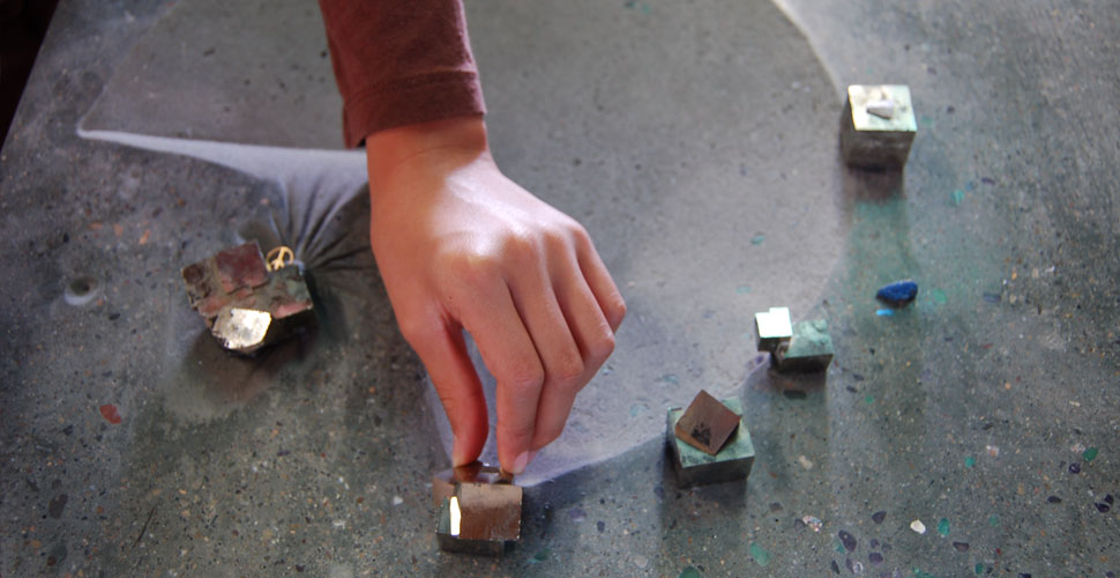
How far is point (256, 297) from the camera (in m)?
0.982
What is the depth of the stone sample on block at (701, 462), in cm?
94.5
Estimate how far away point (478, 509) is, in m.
0.927
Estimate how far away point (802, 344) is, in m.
0.972
